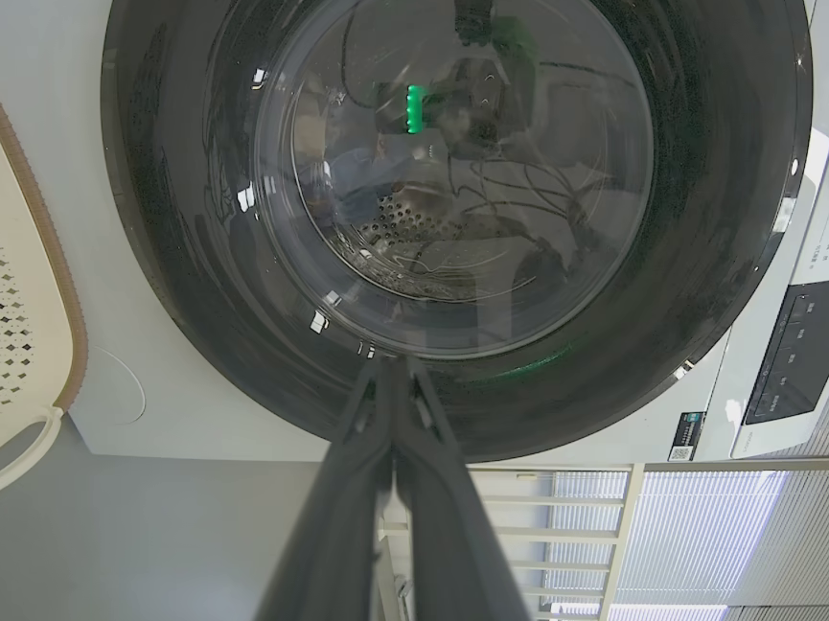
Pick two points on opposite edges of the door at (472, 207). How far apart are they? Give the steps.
Physical size ≈ 44.5 cm
Edge pixels: (119, 207), (777, 207)
Size in pixels = 777 - 119 = 658 px
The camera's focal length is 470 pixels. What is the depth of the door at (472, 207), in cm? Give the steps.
Distance from the camera = focal length × physical size / size in pixels = 470 × 44.5 / 658 = 31.8 cm
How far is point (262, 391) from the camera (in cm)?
39.2
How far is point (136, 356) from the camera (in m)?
0.450
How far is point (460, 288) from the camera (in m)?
0.392
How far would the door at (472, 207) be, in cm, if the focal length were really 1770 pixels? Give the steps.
Distance from the camera = focal length × physical size / size in pixels = 1770 × 44.5 / 658 = 119.7 cm
